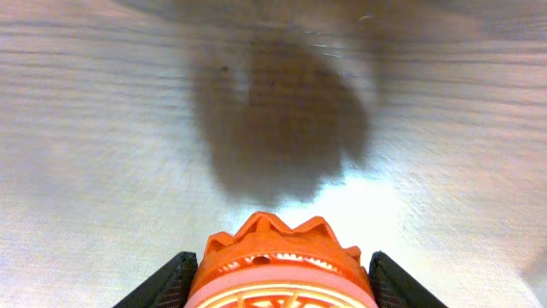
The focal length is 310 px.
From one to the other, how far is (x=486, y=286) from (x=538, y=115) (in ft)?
0.290

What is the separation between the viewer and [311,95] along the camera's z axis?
0.092 metres

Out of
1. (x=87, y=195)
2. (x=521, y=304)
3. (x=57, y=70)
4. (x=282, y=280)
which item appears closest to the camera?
(x=282, y=280)

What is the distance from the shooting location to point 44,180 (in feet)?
0.382

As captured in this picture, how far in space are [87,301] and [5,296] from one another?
4.4 centimetres

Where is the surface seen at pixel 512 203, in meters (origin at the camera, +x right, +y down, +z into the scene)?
(0.087, 0.018, 0.112)

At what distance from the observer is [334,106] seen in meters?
0.094

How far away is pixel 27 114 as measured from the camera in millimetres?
101

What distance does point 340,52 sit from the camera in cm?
8.5

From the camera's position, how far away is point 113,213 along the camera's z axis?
12.4cm

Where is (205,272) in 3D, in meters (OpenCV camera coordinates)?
(-0.017, 0.029, 0.077)

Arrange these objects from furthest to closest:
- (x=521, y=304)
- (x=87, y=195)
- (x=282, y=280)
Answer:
(x=521, y=304) → (x=87, y=195) → (x=282, y=280)

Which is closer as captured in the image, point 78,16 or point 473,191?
point 78,16

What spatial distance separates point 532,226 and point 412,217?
47 millimetres

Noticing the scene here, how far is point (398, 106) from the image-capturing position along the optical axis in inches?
3.65

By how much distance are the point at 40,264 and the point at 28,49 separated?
0.356 feet

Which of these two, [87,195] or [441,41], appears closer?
[441,41]

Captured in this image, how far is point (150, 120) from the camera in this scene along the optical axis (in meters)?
0.100

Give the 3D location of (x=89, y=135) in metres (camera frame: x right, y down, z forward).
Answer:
(-0.061, -0.006, 0.104)

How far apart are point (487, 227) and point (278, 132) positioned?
0.299 feet

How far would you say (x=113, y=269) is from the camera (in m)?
0.146

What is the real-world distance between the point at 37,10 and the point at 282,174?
0.084 m
